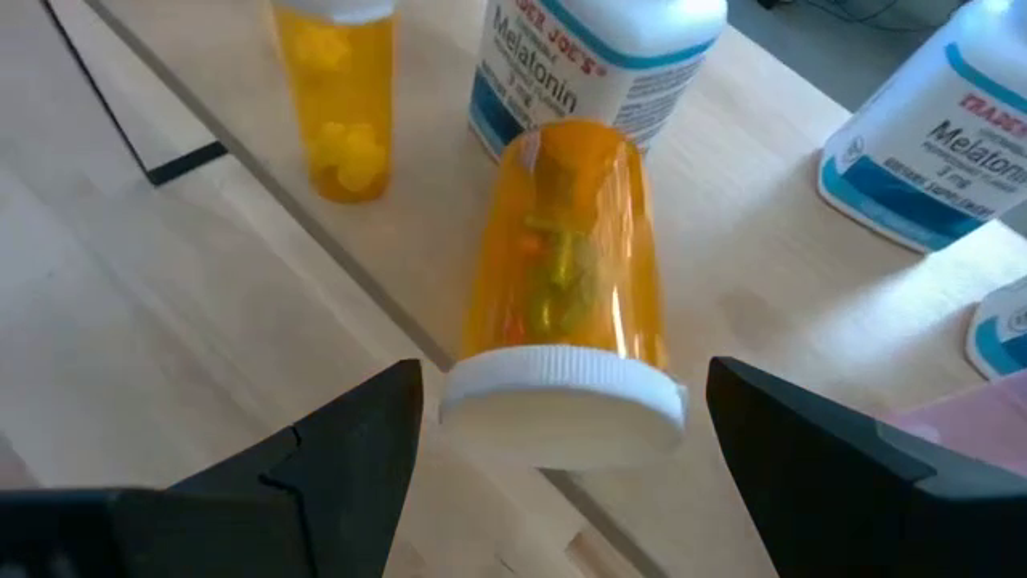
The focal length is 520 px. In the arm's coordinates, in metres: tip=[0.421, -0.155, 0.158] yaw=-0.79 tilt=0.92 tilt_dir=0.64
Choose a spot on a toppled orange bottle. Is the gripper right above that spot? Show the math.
Toppled orange bottle: pixel (559, 257)
Spot straight below the gripper: (574, 376)
Gap right in the image ≈ -0.007 m
Gap up in the image ≈ 0.017 m
Image right, in the arm's axes = (cos(yaw), sin(yaw)) = (cos(-0.79), sin(-0.79)) = (0.704, -0.710)
Image up, in the arm's axes = (-sin(yaw), cos(yaw)) = (0.710, 0.704)
Move = gap right × image right + gap up × image up = -0.007 × (0.704, -0.710) + 0.017 × (0.710, 0.704) = (0.007, 0.017) m
Goal = tip + move = (0.421, -0.155) + (0.007, 0.017) = (0.428, -0.138) m
Distance to move = √(0.007² + 0.017²) = 0.018 m
Lined up (within 0.02 m)? 0.018 < 0.02, so yes
